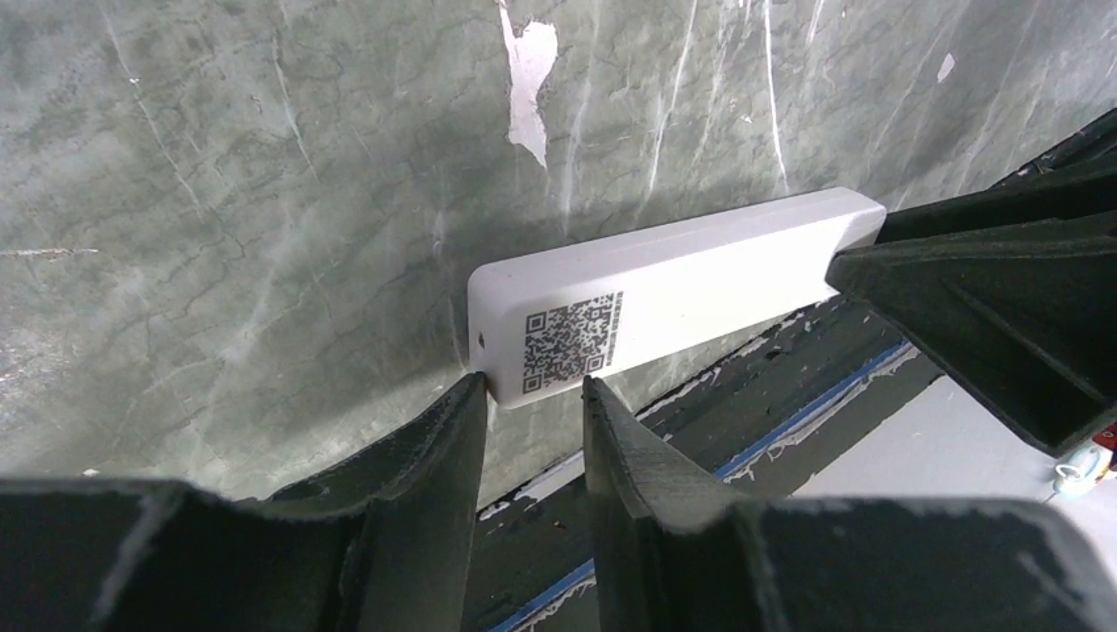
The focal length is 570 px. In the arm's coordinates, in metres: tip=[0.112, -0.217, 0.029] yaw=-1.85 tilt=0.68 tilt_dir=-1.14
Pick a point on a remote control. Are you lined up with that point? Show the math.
Remote control: pixel (685, 282)
Where the gripper would land if lowered straight down: (533, 386)
Offset right in the picture ≈ 0.047 m
Offset up in the picture ≈ 0.021 m
Picture right, in the arm's axes = (cos(yaw), sin(yaw)) = (cos(-1.85), sin(-1.85)) = (-0.276, -0.961)
Picture up, in the arm's axes = (-sin(yaw), cos(yaw)) = (0.961, -0.276)
Move = offset right × picture right + offset up × picture up = 0.047 × (-0.276, -0.961) + 0.021 × (0.961, -0.276) = (0.007, -0.051) m
Goal = tip + move = (0.112, -0.217) + (0.007, -0.051) = (0.119, -0.268) m
Distance to move = √(0.007² + (-0.051)²) = 0.051 m
Lined up (within 0.02 m)? 0.051 ≥ 0.02, so no
